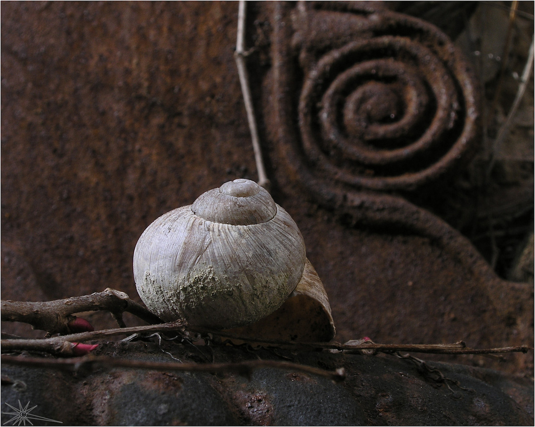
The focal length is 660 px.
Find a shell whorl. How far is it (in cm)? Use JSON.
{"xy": [236, 204], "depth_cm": 13.2}
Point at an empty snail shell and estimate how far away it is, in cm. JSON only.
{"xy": [220, 258], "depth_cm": 12.6}
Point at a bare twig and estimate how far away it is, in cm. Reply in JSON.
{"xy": [369, 345], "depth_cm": 14.2}
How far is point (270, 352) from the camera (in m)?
0.14
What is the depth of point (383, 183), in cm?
21.0
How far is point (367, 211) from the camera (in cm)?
20.8
